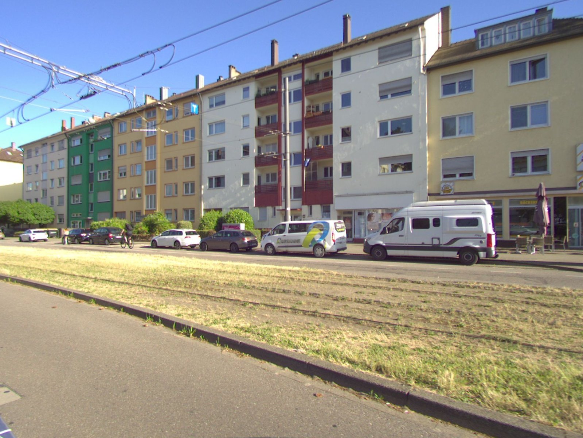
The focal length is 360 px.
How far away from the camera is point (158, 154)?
136ft

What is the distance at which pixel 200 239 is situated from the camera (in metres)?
24.9

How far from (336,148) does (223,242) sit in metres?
12.4

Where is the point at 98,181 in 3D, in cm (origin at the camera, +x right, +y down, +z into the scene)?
(-2674, -502, 4838)

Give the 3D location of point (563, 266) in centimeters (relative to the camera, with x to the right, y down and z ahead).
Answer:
(986, 169, 1410)

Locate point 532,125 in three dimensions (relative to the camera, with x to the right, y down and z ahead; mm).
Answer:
(14839, -5606, 23747)

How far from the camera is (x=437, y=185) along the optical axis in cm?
2645

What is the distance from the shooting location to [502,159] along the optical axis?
2452 centimetres

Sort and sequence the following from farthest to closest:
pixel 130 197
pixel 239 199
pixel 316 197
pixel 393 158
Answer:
1. pixel 130 197
2. pixel 239 199
3. pixel 316 197
4. pixel 393 158

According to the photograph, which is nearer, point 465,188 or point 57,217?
point 465,188

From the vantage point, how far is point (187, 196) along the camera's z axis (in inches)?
1533

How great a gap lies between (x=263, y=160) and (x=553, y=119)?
2122 cm

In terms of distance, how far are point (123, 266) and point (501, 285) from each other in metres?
9.61

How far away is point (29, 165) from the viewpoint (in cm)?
5987

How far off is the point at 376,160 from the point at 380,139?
5.18ft

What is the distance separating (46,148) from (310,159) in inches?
1922

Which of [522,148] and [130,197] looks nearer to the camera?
[522,148]

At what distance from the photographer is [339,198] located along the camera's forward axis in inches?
1165

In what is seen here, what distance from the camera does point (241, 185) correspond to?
3506cm

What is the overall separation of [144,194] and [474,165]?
34.5 metres

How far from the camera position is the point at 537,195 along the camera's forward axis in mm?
25496

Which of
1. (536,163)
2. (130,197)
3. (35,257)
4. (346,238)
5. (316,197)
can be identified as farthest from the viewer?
(130,197)

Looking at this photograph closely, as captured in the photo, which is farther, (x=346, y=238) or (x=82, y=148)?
(x=82, y=148)
